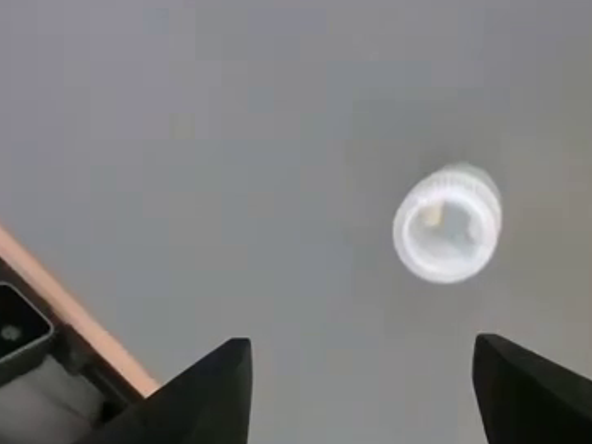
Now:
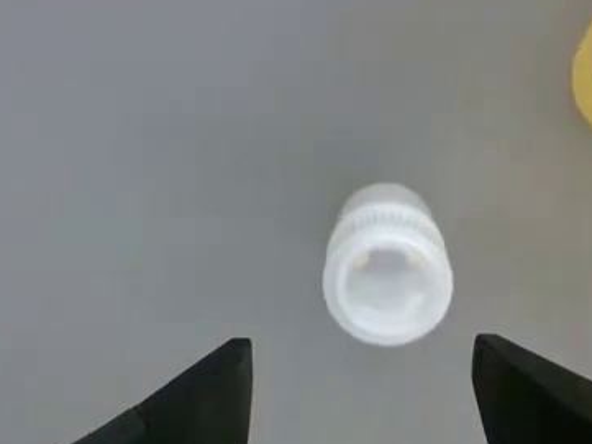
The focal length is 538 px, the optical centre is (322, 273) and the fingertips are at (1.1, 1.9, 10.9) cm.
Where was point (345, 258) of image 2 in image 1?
[421, 200]
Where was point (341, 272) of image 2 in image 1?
[414, 211]
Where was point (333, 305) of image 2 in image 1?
[398, 237]
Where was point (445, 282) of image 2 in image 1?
[490, 244]
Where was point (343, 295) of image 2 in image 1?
[408, 231]
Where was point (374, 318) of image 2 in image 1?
[427, 258]
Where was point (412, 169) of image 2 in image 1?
[498, 162]
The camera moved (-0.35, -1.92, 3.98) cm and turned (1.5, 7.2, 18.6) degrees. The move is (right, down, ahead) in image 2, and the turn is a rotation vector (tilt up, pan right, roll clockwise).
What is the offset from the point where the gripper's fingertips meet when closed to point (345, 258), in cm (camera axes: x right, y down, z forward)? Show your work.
In image 1: (421, 200)
Lens distortion: small
With the camera's turn undone = (421, 200) rotated by (-1.5, -7.2, -18.6) degrees = (328, 198)
Parallax in y = 198 - 258 = -60 px
Pixels from centre = 198 - 273 = -75 px
Depth = (focal length * move down - pixels from centre * move ahead) / parallax = (538 * (-1.92) - (-75) * 3.98) / (-60) = (-1032.96 - (-298.5)) / (-60) = -734.46 / (-60) = 12.2 cm
Right of the camera = (x - centre x) * depth / focal length = (345 - 322) * 12.2 / 538 = 0.5 cm
Down from the camera = (y - centre y) * depth / focal length = (258 - 273) * 12.2 / 538 = -0.3 cm
Offset = (right, down, depth) - fingertips = (0.5, -0.3, 12.2) - (1.1, 1.9, 10.9) = (-0.6, -2.2, 1.3) cm
Between the fingers? no
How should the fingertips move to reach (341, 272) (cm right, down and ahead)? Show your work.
In image 1: (414, 211)
Lens distortion: small
With the camera's turn undone = (414, 211) rotated by (-1.5, -7.2, -18.6) degrees = (325, 211)
Parallax in y = 211 - 272 = -61 px
Pixels from centre = 211 - 273 = -62 px
Depth = (focal length * move down - pixels from centre * move ahead) / parallax = (538 * (-1.92) - (-62) * 3.98) / (-61) = (-1032.96 - (-246.76)) / (-61) = -786.2 / (-61) = 12.9 cm
Right of the camera = (x - centre x) * depth / focal length = (341 - 322) * 12.9 / 538 = 0.5 cm
Down from the camera = (y - centre y) * depth / focal length = (272 - 273) * 12.9 / 538 = 0.0 cm
Offset = (right, down, depth) - fingertips = (0.5, 0.0, 12.9) - (1.1, 1.9, 10.9) = (-0.6, -1.9, 2.0) cm
Between the fingers? no
